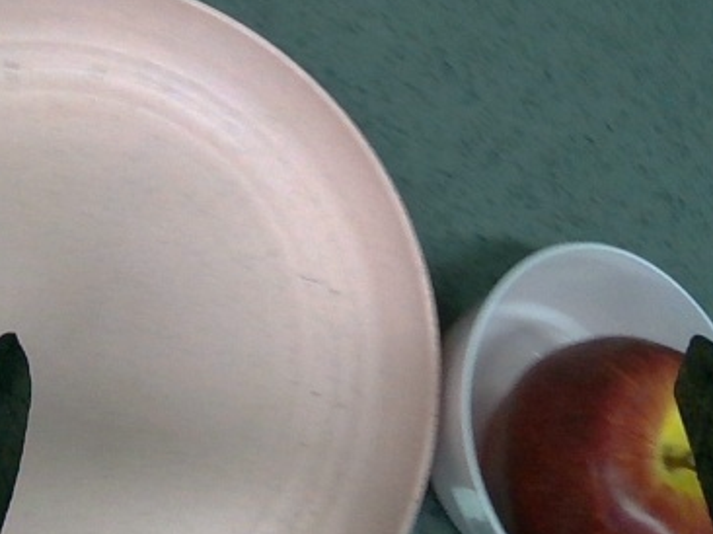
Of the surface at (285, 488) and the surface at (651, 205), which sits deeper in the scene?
the surface at (651, 205)
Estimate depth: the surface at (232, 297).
9.9 in
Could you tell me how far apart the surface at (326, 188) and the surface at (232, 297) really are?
1.9 in
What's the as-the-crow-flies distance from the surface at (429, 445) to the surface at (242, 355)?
2.5 in
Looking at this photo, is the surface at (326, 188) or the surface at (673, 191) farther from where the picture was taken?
the surface at (673, 191)
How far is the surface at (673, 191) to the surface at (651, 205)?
0.7 in
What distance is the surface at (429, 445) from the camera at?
9.4 in
